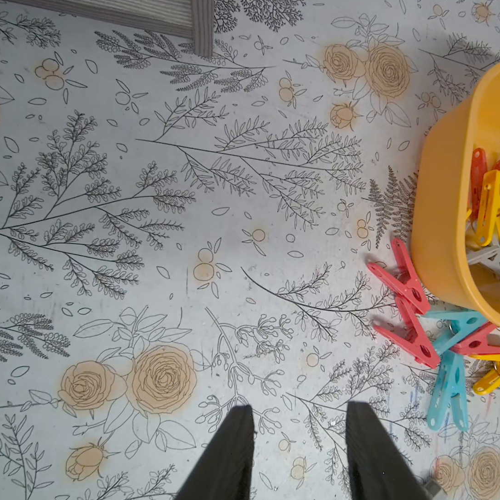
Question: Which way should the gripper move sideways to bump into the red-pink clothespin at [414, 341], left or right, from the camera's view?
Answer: Right.

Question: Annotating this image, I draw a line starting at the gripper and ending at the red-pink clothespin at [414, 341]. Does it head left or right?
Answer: Right.

